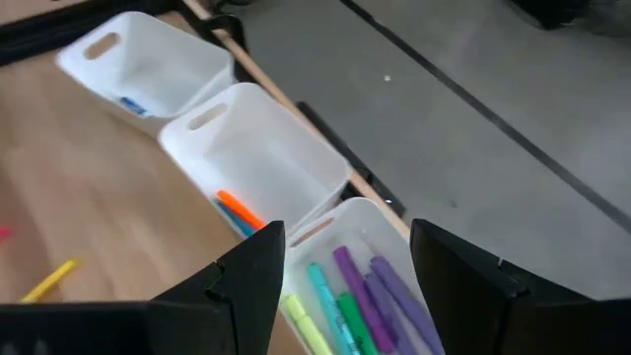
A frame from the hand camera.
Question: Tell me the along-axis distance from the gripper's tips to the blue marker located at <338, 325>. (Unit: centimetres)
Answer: 15.8cm

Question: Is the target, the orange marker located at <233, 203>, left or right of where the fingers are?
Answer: left

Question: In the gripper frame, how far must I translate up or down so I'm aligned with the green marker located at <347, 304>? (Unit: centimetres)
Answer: 18.8cm down

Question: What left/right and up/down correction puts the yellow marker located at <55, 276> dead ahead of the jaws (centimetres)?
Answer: 29.8cm left and 16.5cm down

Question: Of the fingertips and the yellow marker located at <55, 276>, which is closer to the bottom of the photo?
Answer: the yellow marker located at <55, 276>

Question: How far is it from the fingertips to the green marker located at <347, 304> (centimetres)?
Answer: 25.7cm

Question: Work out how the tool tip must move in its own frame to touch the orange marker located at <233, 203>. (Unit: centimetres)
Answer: 11.8cm left, 11.1cm down and 26.0cm forward

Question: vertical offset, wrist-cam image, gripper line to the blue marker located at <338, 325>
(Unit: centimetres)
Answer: 20.1cm down

